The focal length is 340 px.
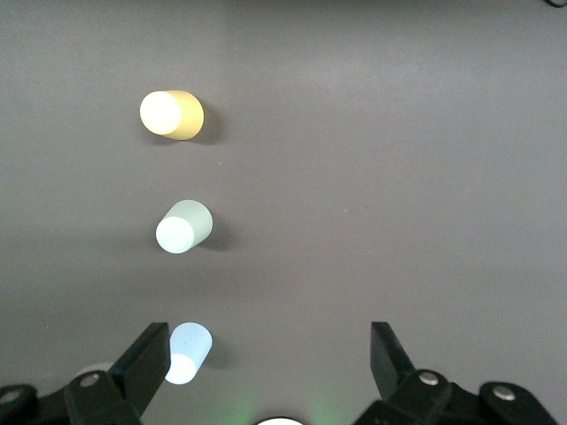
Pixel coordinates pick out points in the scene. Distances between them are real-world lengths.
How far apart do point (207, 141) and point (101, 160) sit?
0.177 m

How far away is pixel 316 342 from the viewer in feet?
2.093

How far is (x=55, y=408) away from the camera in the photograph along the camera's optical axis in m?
0.102

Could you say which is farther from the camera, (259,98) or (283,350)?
(283,350)

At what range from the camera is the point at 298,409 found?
674mm

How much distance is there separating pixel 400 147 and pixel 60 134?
1.787 feet

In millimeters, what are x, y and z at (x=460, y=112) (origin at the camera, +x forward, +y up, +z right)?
(541, 161, 277)

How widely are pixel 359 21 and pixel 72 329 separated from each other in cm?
72.0

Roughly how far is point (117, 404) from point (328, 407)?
68.1 centimetres

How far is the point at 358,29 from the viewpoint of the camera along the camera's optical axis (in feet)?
1.674

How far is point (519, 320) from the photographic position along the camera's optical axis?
63.1 cm

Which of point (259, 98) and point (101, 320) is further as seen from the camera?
point (101, 320)

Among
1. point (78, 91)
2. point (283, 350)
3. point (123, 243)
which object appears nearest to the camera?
point (78, 91)

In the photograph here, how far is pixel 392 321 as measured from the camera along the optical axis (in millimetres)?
629

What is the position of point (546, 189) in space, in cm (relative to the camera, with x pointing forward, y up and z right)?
(57.2, 4.0, 43.9)

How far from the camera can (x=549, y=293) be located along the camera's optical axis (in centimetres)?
61.9

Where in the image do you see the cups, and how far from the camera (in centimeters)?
[183, 227], 49.6 centimeters

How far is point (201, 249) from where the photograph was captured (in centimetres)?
59.2
